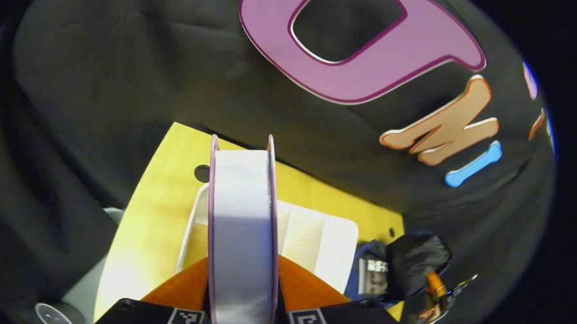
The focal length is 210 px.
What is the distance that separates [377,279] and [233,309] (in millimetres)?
698

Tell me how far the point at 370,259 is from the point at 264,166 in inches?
26.31

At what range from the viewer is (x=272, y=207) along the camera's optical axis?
0.115 m

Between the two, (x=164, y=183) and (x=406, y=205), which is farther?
(x=406, y=205)

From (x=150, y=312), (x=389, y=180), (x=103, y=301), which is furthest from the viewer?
(x=389, y=180)

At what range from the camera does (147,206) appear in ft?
1.243

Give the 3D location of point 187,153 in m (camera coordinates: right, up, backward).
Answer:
(-0.263, 0.027, -0.499)

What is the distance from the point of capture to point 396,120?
372 millimetres

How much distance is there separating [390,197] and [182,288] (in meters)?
0.742

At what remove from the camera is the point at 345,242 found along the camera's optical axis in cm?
38.9

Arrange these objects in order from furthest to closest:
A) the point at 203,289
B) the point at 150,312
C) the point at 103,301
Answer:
the point at 103,301 > the point at 203,289 > the point at 150,312

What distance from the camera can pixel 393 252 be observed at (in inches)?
24.39

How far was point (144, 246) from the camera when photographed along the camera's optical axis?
13.02 inches

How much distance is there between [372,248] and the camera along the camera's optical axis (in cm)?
60.7

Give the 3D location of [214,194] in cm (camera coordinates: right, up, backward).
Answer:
(-4.2, -2.1, -11.3)

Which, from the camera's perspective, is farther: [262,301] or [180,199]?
[180,199]

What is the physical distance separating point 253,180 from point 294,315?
0.087m

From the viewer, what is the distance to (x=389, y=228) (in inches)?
31.41

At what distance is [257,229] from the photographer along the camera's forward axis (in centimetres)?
11.0

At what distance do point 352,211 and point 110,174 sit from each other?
0.841 m

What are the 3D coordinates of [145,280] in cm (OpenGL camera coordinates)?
(-28.6, -29.1, -29.0)

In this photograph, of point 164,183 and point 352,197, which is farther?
point 352,197

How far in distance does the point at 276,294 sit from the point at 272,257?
25 millimetres
